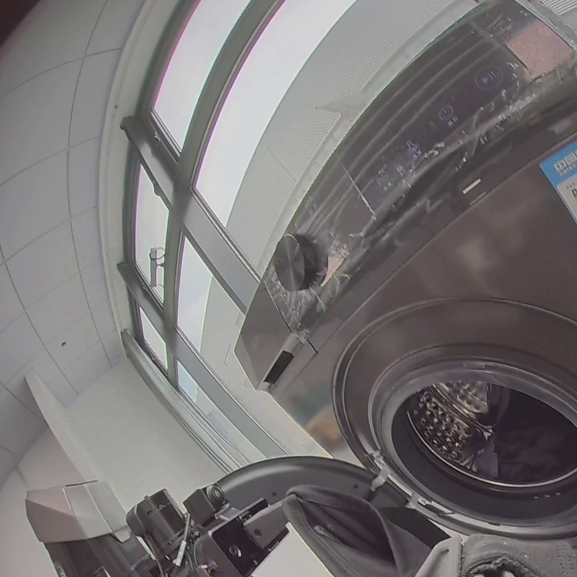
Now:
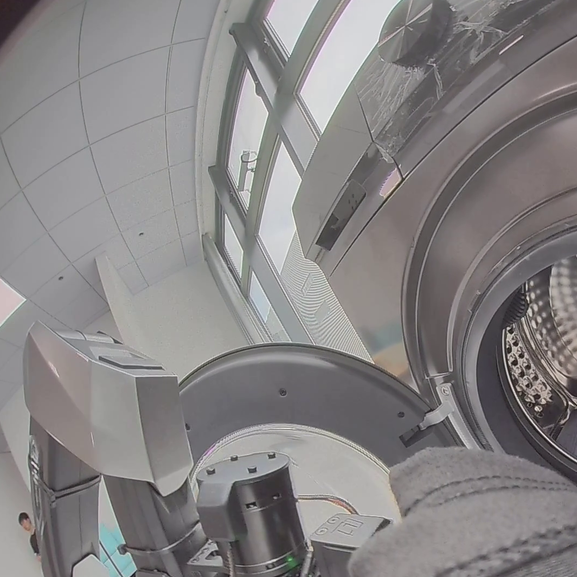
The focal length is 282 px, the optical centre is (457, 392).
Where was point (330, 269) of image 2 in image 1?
[278, 394]
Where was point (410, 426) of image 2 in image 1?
[364, 491]
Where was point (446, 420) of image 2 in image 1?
[387, 479]
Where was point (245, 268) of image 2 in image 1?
[170, 359]
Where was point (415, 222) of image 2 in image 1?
[332, 372]
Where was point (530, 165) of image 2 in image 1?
[387, 344]
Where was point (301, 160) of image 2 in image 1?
[207, 255]
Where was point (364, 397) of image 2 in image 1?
[329, 481]
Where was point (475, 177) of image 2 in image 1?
[360, 350]
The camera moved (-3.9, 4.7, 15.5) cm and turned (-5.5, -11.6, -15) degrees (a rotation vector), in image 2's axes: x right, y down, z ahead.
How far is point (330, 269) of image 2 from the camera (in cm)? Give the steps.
Match in image 1: (278, 394)
Lens distortion: too large to triangulate
Estimated depth: about 31.5 cm
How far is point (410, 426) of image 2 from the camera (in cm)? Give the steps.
Match in image 1: (364, 491)
Lens distortion: too large to triangulate
Estimated depth: about 30.1 cm
